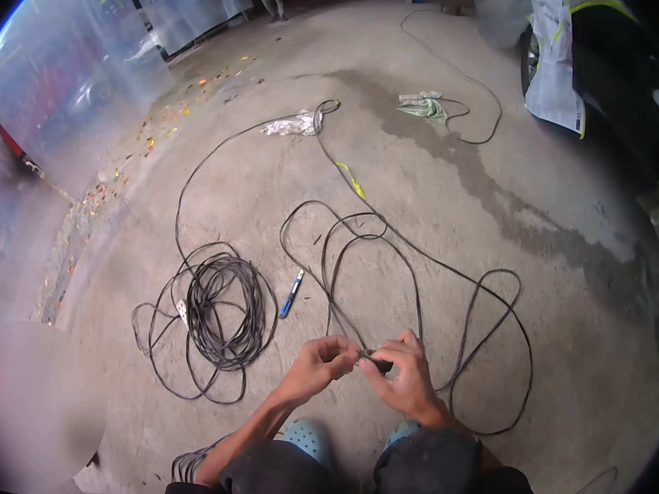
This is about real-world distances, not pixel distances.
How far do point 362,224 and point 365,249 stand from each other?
86mm

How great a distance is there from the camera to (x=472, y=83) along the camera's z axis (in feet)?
3.498

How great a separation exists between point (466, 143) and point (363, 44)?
1.193 meters

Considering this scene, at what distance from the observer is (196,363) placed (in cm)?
66.1

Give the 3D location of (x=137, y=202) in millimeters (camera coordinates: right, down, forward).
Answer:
(-1152, -274, 1194)

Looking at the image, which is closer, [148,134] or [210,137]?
[210,137]

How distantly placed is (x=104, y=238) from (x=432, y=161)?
1.907 metres

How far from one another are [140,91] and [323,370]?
75.81 inches

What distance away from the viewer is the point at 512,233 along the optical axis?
2.282ft

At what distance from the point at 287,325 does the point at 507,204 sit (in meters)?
0.858

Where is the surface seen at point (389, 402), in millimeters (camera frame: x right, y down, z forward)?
(83, 207, 287)

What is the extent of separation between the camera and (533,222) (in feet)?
2.291

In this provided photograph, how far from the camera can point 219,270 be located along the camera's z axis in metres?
0.789

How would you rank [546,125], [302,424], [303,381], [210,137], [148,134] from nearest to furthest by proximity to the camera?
[303,381] → [302,424] → [546,125] → [210,137] → [148,134]

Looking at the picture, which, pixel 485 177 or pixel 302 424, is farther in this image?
pixel 485 177

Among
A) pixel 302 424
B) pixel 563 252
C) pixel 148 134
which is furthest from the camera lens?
pixel 148 134

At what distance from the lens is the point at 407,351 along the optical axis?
32.4cm

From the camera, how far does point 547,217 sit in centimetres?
69.0

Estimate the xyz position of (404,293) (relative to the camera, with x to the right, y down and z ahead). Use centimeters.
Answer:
(21.1, 12.9, 68.4)

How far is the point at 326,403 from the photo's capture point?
1.865 feet

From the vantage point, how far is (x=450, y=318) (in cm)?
62.6

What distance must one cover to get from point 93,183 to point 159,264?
2.164 metres
